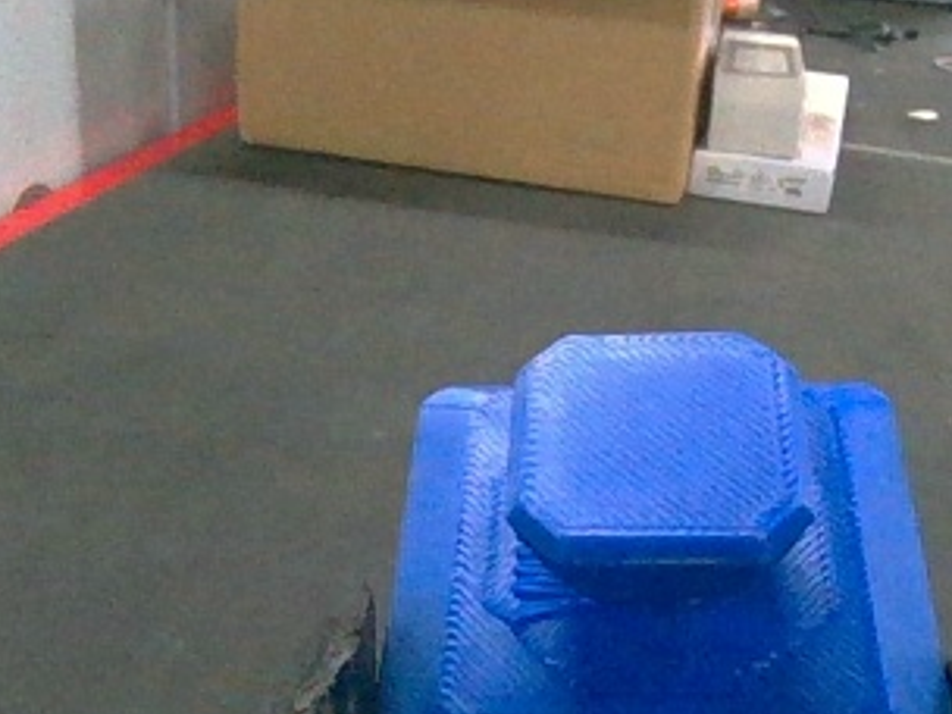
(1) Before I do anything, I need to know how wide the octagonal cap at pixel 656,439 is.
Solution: 0.020 m.
